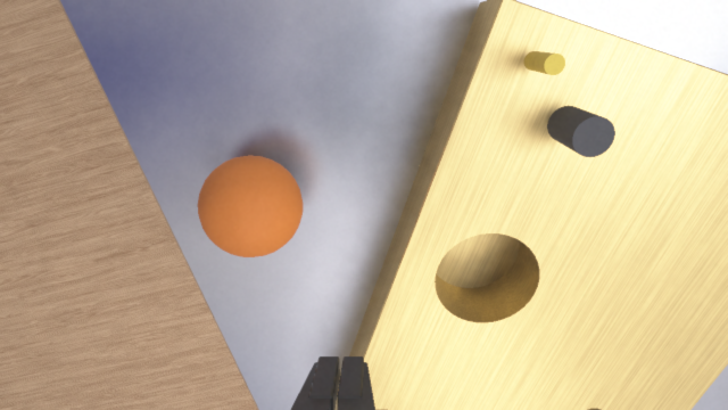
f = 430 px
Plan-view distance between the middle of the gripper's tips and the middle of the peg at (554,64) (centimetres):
10
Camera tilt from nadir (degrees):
22
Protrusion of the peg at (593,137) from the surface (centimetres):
2
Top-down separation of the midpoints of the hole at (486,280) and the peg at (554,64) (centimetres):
8
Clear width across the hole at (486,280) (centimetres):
4
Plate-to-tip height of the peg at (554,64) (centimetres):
2
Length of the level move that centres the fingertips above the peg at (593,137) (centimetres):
10
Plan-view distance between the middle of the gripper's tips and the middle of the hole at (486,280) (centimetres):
5
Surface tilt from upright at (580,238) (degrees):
90
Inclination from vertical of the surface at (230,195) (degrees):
55
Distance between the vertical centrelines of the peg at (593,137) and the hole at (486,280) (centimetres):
6
